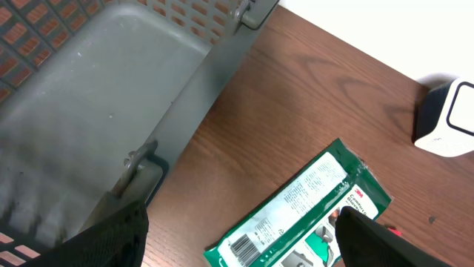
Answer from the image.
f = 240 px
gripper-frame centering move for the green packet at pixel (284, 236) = right 7 cm, then down 22 cm
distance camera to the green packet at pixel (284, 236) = 36 cm
